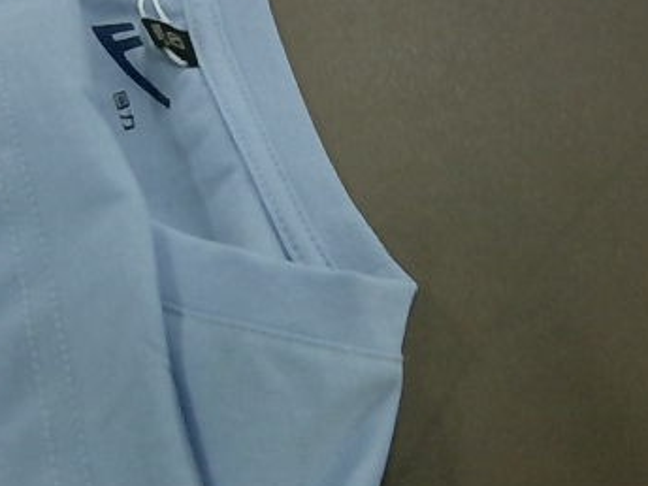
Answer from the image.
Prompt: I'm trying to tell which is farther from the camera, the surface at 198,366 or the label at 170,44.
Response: label at 170,44

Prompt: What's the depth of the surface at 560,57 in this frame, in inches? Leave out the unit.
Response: 9.5

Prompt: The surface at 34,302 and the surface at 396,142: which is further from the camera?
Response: surface at 396,142

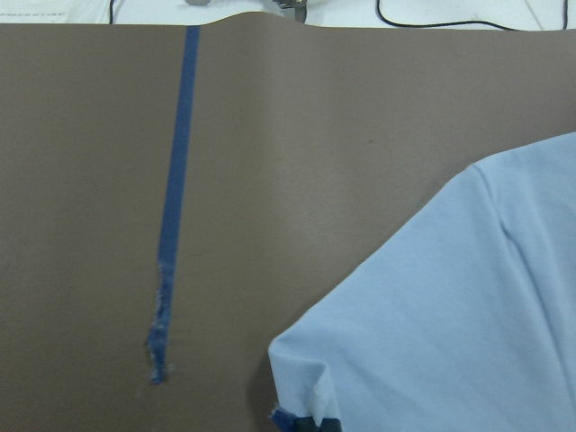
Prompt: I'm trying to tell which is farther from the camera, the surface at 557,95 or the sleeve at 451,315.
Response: surface at 557,95

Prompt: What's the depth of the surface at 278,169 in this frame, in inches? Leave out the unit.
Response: 10.1

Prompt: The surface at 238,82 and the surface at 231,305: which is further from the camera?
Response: surface at 238,82

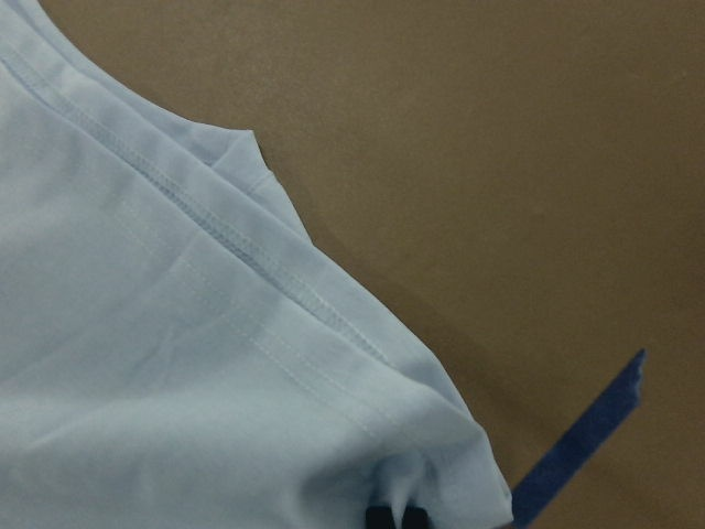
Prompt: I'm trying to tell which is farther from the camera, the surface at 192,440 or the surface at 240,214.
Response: surface at 240,214

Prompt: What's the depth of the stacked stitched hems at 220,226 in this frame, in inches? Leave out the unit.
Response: 7.6

